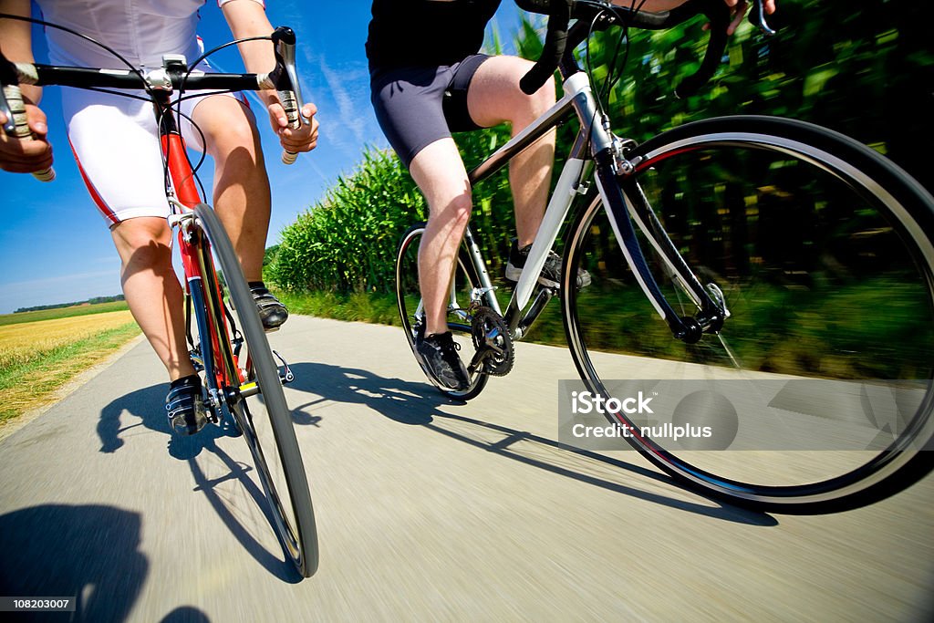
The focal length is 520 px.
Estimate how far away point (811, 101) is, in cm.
139.2
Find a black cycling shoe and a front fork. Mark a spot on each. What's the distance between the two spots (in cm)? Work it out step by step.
Black cycling shoe: at (546, 270), depth ≈ 129.3 cm
Front fork: at (664, 248), depth ≈ 100.5 cm
Offset across the image ≈ 18.3 cm
Depth offset = 129.3 - 100.5 = 28.8 cm
Total distance = √(offset across the image² + depth offset²) = √(18.3² + 28.8²) = 34.1 cm
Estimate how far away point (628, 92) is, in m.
1.87
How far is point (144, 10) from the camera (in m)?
1.25
